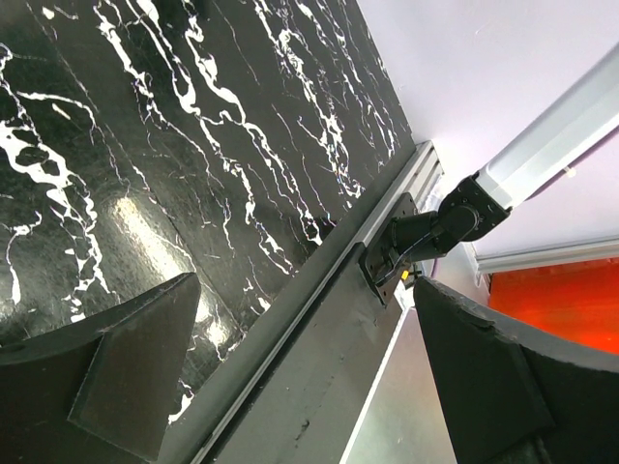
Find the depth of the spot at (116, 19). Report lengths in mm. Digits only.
270

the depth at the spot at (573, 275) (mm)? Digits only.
758

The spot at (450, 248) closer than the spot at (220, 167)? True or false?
False.

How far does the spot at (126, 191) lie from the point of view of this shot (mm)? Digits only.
251

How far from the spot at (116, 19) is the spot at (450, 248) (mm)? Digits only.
396

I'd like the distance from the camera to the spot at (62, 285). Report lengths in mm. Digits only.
211

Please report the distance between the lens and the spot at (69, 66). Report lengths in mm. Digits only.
238

